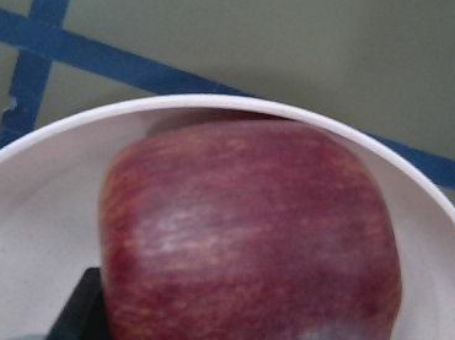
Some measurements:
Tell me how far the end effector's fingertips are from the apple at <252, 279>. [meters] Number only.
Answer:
0.042
